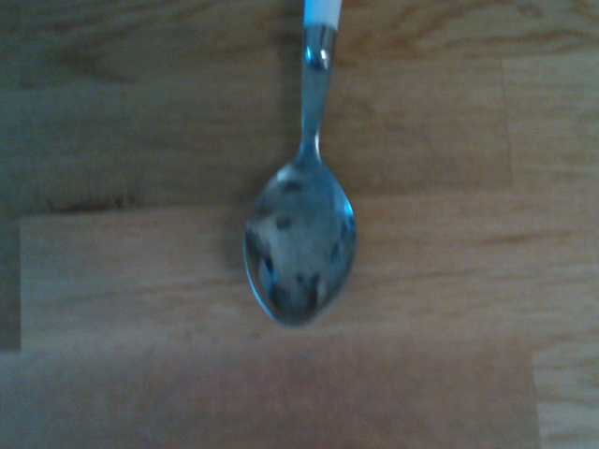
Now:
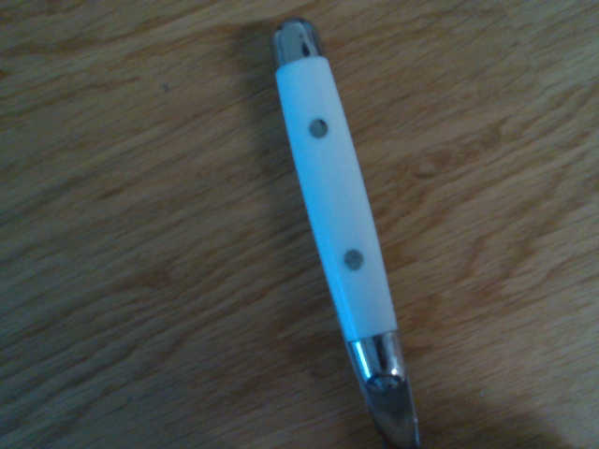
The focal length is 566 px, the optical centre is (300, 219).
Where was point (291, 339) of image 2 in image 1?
[272, 29]
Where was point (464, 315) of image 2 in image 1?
[384, 52]
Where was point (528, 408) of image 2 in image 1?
[400, 118]
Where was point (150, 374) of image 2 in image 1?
[180, 20]
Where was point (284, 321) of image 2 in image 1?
[271, 17]
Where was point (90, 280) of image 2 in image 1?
out of view
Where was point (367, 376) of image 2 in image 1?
[308, 51]
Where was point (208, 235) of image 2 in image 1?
out of view
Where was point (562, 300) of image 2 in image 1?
[448, 63]
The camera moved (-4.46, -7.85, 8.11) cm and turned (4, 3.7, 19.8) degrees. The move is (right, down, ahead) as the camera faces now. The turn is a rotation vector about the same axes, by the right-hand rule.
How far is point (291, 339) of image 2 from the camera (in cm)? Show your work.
Match in image 1: (272, 29)
Lens distortion: small
Corrected for the turn = (272, 29) rotated by (-4, -3.7, -19.8) degrees = (181, 96)
Parallax in y = 96 − 339 = -243 px
Pixels from centre = 96 − 219 = -123 px
Depth = (focal length × move down − pixels from centre × move ahead) ÷ parallax = (566 × (-7.85) − (-123) × 8.11) ÷ (-243) = (-4443.1 − (-997.53)) ÷ (-243) = -3445.57 ÷ (-243) = 14.2 cm
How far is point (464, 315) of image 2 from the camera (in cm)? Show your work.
Match in image 1: (384, 52)
Lens distortion: small
Corrected for the turn = (384, 52) rotated by (-4, -3.7, -19.8) degrees = (293, 82)
Parallax in y = 82 − 315 = -233 px
Pixels from centre = 82 − 219 = -137 px
Depth = (focal length × move down − pixels from centre × move ahead) ÷ parallax = (566 × (-7.85) − (-137) × 8.11) ÷ (-233) = (-4443.1 − (-1111.07)) ÷ (-233) = -3332.03 ÷ (-233) = 14.3 cm
